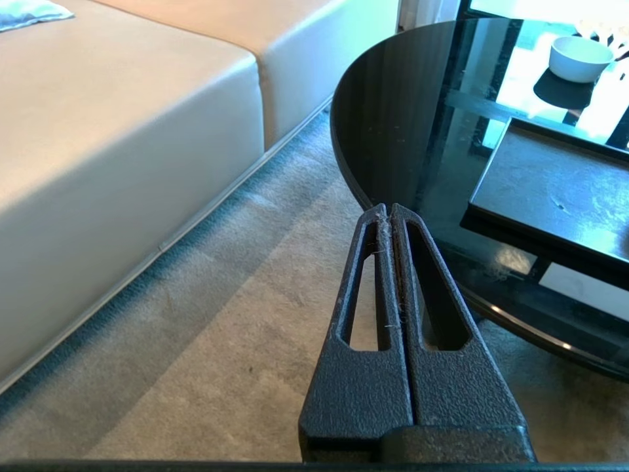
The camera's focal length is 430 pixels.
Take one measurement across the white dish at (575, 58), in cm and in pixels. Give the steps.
Physical size ≈ 10.8 cm
Opposite edges: (549, 54), (608, 64)
Size in the image = √((608 − 549)² + (64 − 54)²) = 60 px
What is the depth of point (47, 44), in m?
0.833
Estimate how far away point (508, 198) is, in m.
0.573
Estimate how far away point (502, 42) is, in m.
0.951
